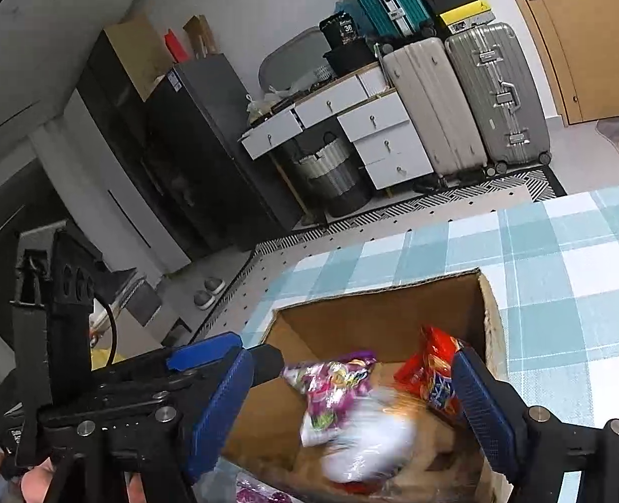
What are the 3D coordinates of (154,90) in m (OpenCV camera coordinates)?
(-1.161, -1.170, 1.810)

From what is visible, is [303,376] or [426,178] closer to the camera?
[303,376]

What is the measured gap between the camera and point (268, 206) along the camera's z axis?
7.055 feet

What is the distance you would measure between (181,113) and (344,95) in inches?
43.34

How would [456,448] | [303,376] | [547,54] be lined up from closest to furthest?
[456,448] → [303,376] → [547,54]

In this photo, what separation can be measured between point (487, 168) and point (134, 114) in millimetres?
2790

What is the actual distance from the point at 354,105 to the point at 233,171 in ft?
3.000

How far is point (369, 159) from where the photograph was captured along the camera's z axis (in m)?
2.034

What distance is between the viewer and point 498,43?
121.3 centimetres

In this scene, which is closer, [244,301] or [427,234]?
[427,234]

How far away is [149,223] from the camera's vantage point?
117.03 inches

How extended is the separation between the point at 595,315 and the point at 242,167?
204.7 cm

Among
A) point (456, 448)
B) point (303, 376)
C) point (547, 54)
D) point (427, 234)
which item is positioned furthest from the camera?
point (547, 54)

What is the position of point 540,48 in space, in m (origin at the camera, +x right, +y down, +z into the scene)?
(1.584, -1.545, 1.394)

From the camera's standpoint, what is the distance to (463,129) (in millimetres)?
1654

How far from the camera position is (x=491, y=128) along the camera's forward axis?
5.135 feet

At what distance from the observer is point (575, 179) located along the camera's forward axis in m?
1.201

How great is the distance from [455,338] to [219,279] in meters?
2.278

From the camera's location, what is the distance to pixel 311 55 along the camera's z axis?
179.3cm

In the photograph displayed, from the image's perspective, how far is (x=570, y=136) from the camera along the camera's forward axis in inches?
60.71

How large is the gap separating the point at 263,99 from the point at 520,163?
6.084 ft

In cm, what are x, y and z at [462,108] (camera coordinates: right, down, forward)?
(90.1, -90.3, 157.3)
